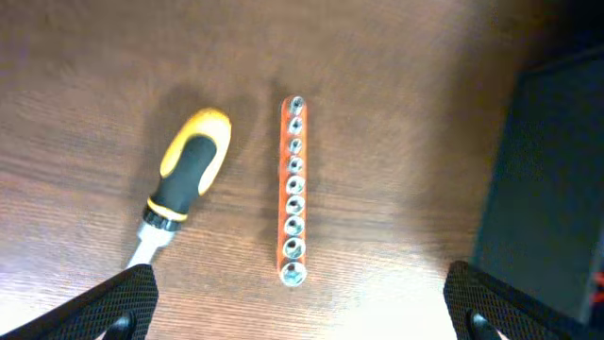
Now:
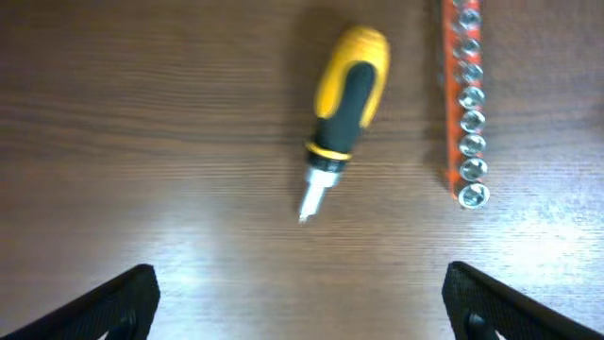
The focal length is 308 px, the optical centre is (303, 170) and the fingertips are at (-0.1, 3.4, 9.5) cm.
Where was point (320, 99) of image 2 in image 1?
[165, 160]
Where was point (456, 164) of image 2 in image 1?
[281, 242]
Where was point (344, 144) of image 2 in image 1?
[181, 205]
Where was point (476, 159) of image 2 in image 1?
[297, 238]
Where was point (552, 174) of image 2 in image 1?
[365, 266]
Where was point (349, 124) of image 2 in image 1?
[188, 187]
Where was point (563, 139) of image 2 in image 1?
[373, 236]
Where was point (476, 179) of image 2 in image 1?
[296, 258]
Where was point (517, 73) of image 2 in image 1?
[337, 176]
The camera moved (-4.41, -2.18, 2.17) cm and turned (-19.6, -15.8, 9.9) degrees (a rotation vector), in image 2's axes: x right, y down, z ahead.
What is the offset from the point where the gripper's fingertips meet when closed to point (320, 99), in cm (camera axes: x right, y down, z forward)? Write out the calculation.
Match in image 1: (165, 160)
Lens distortion: small
Corrected for the turn = (165, 160) rotated by (19.6, 15.8, -9.9) degrees = (245, 71)
Shift in x = 245 - 320 = -75 px
Pixels from centre = 245 - 303 = -58 px
Depth = (focal length · move right - pixels from centre · move ahead) / shift = (308 · (-4.41) - (-58) · 2.17) / (-75) = (-1358.28 - (-125.86)) / (-75) = -1232.42 / (-75) = 16.4 cm
Right of the camera = (x - centre x) · depth / focal length = (320 - 303) · 16.4 / 308 = 0.9 cm
Down from the camera = (y - centre y) · depth / focal length = (99 - 170) · 16.4 / 308 = -3.8 cm
From the fingertips = (right, down, depth) - fingertips = (0.9, -3.8, 16.4) - (-0.1, 3.4, 9.5) = (1.0, -7.2, 6.9) cm
If I closed now, would that point be between the fingertips? no
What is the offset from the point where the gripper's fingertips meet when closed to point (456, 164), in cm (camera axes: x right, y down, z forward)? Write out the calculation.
Match in image 1: (281, 242)
Lens distortion: small
Corrected for the turn = (281, 242) rotated by (19.6, 15.8, -9.9) degrees = (370, 131)
Shift in x = 370 - 456 = -86 px
Pixels from centre = 370 - 303 = 67 px
Depth = (focal length · move right - pixels from centre · move ahead) / shift = (308 · (-4.41) - 67 · 2.17) / (-86) = (-1358.28 - 145.39) / (-86) = -1503.67 / (-86) = 17.5 cm
Right of the camera = (x - centre x) · depth / focal length = (456 - 303) · 17.5 / 308 = 8.7 cm
Down from the camera = (y - centre y) · depth / focal length = (164 - 170) · 17.5 / 308 = -0.3 cm
From the fingertips = (right, down, depth) - fingertips = (8.7, -0.3, 17.5) - (-0.1, 3.4, 9.5) = (8.8, -3.7, 8.0) cm
If I closed now, would that point be between the fingertips? no
